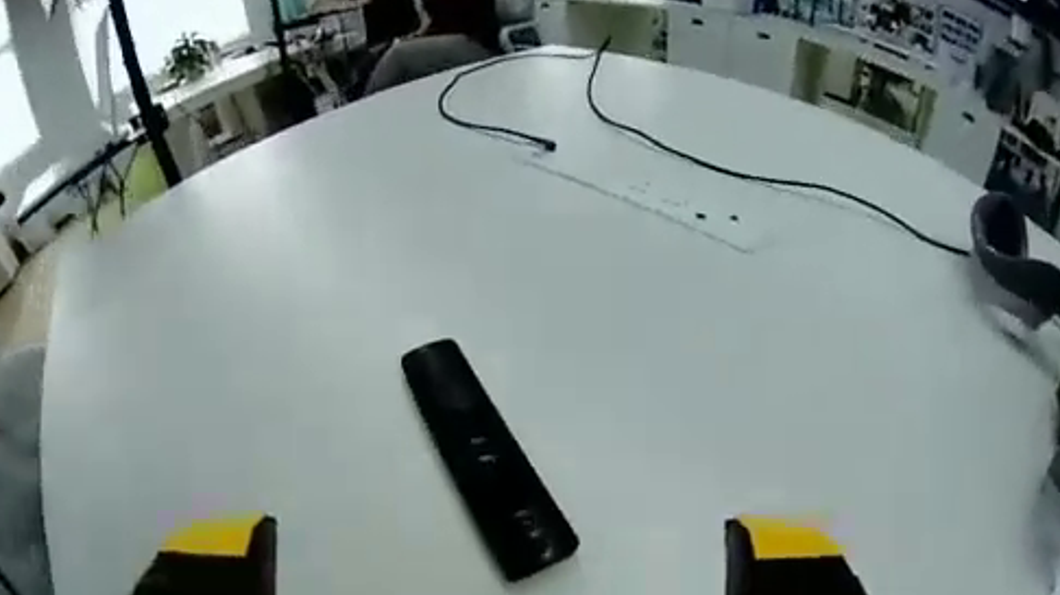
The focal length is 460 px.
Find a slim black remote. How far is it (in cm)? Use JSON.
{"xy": [528, 535], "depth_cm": 18.9}
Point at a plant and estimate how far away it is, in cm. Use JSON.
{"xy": [193, 55], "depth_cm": 217.1}
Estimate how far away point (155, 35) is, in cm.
270.4
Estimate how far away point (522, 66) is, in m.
0.871
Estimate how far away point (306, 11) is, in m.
1.445
